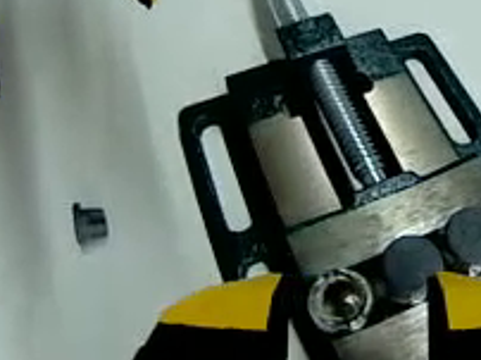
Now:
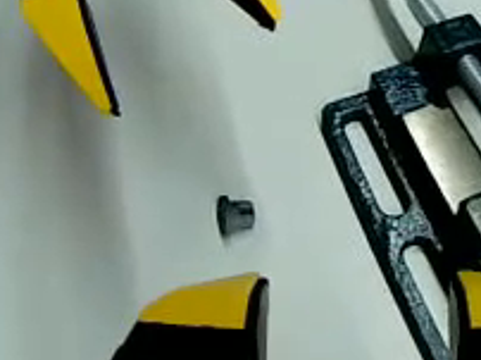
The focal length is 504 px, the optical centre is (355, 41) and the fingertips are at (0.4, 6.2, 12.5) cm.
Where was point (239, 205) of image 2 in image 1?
[90, 214]
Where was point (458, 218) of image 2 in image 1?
[284, 247]
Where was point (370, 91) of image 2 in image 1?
[225, 95]
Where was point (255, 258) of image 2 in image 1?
[112, 272]
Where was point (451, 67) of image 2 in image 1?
[303, 73]
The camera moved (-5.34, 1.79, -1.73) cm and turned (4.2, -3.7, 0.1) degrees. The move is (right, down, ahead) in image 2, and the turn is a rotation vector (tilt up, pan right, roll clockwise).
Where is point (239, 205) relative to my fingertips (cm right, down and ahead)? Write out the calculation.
Same point in image 1: (90, 214)
Lens distortion: too large to triangulate
Depth by eye: about 21.0 cm
Right of the camera: about -5.1 cm
Down from the camera: about 7.2 cm
Offset = (right, down, depth) - fingertips = (-5.1, 7.2, 21.0) - (0.4, 6.2, 12.5) = (-5.5, 1.0, 8.5) cm
If I closed now, would that point be between the fingertips? no
